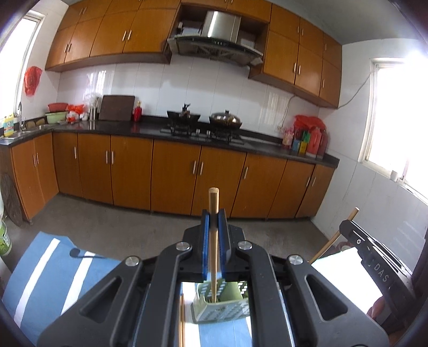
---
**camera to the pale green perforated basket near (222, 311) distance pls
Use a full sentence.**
From where the picture was taken, the pale green perforated basket near (222, 311) is about 0.6 feet away.

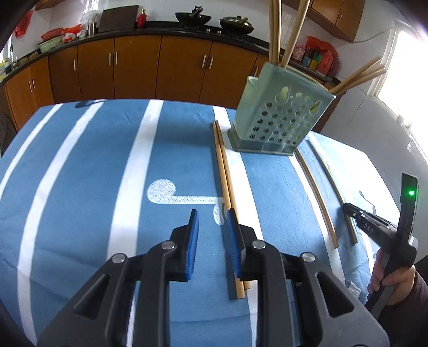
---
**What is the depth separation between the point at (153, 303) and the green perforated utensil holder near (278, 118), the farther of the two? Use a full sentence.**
The difference in camera distance, the green perforated utensil holder near (278, 118) minus the point at (153, 303), is 0.6 feet.

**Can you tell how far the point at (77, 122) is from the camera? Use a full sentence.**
Along the camera's viewing axis, the point at (77, 122) is 0.7 feet out.

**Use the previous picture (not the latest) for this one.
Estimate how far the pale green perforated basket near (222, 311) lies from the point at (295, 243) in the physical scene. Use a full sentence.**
The real-world distance between the point at (295, 243) and the pale green perforated basket near (222, 311) is approximately 5.0 feet.

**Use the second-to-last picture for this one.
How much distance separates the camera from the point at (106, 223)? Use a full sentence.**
Along the camera's viewing axis, the point at (106, 223) is 3.9 feet out.

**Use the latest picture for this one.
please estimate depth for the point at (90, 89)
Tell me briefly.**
The depth of the point at (90, 89) is 3.3 feet.

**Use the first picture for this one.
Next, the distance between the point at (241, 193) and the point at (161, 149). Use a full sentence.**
A string stretched from the point at (241, 193) to the point at (161, 149) would measure 2.6 feet.

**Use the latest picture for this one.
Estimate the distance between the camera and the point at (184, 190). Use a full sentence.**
The picture puts the point at (184, 190) at a depth of 0.6 feet.

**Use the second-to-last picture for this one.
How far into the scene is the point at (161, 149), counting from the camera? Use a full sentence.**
The z-distance from the camera to the point at (161, 149) is 4.1 feet.

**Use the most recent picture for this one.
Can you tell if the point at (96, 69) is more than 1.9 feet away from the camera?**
Yes

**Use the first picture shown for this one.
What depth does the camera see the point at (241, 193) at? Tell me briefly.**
The camera depth at the point at (241, 193) is 4.9 feet.

